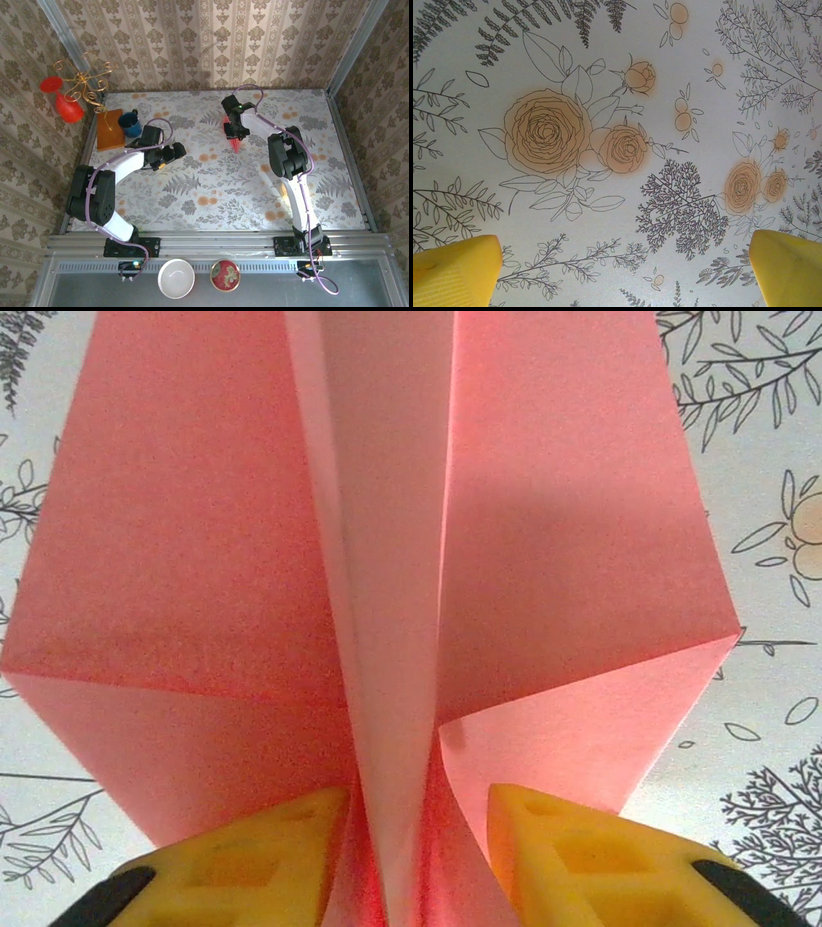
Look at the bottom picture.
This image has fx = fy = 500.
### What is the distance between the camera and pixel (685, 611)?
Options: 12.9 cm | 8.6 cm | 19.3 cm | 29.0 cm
8.6 cm

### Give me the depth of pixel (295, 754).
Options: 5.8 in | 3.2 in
3.2 in

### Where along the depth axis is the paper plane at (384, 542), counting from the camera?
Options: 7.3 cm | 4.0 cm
7.3 cm

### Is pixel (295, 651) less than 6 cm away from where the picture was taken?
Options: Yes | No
No

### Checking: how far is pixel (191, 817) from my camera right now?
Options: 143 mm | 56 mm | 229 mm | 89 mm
89 mm

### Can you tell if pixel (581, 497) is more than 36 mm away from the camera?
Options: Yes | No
Yes

